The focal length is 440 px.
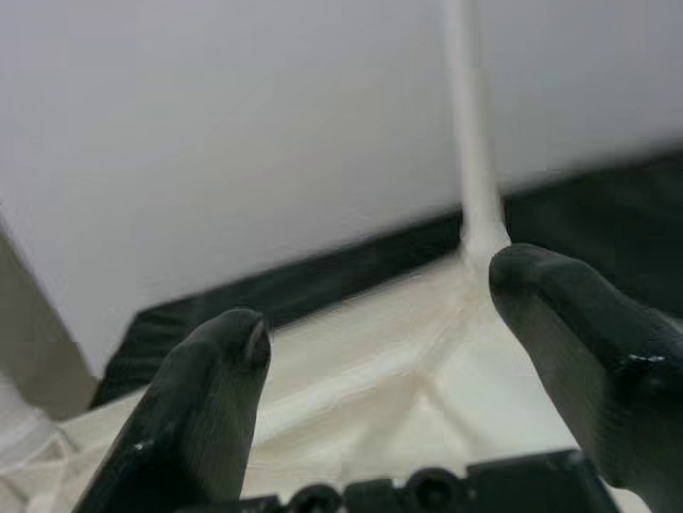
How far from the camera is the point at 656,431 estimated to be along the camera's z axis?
0.197 feet

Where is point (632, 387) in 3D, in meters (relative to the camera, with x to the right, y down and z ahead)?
(0.040, 0.018, 0.061)

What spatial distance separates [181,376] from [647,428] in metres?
0.071

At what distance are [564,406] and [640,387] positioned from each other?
2.1 cm

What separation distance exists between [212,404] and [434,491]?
0.037m

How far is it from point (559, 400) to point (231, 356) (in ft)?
0.201

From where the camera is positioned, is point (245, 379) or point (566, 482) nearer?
point (566, 482)

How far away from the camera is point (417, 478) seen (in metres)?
0.062

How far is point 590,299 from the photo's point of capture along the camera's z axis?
72 mm

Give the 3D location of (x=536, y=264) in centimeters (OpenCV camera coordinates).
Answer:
(3.9, 0.2, 8.8)

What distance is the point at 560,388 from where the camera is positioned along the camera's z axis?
0.257 ft

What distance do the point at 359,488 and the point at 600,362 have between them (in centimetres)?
4.0

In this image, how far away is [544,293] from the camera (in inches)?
3.09

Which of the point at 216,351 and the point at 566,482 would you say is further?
the point at 216,351

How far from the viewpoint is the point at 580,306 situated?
0.071 m

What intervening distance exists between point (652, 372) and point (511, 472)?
2.4 centimetres

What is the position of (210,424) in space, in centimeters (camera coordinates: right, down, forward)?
(-2.2, 2.7, 7.0)

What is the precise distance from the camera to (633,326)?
0.214 ft

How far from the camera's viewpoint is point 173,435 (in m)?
0.063

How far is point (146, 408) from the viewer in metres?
0.067
